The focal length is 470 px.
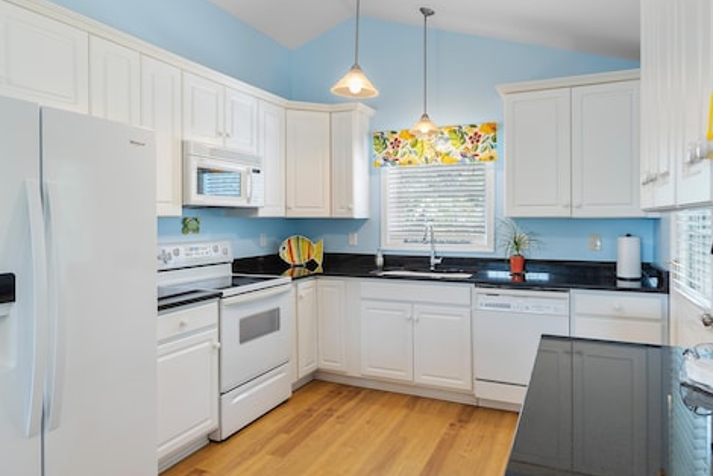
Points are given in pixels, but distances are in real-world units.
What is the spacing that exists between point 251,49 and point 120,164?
2.38 meters

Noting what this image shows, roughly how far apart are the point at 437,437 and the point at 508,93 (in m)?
2.40

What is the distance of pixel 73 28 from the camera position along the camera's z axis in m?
2.23

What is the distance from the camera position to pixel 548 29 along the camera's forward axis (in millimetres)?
3167

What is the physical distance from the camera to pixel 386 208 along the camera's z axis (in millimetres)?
4181

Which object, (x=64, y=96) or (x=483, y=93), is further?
(x=483, y=93)

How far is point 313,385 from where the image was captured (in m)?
3.80

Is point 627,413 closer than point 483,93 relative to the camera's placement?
Yes

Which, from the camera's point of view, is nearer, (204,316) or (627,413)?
(627,413)

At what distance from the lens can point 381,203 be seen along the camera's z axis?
419 cm

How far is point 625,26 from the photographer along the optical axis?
9.16 feet

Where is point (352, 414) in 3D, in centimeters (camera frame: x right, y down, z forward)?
(-2, 121, 325)

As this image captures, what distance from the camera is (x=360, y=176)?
406 centimetres

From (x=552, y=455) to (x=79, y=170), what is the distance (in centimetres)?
180

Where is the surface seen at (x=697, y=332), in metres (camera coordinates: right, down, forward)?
(1.61, 0.45, 2.22)

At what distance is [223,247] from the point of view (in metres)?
3.59

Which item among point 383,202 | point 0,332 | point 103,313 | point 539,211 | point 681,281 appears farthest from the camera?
point 383,202

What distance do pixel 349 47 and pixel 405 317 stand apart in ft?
8.13

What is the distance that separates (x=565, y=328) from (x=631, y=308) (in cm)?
40

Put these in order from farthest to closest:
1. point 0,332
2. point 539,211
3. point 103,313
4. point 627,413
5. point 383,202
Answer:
point 383,202
point 539,211
point 103,313
point 0,332
point 627,413

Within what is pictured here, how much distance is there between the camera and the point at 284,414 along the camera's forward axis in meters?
3.24

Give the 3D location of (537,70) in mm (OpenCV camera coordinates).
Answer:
(1403, -1296, 3608)

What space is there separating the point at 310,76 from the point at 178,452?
3281mm
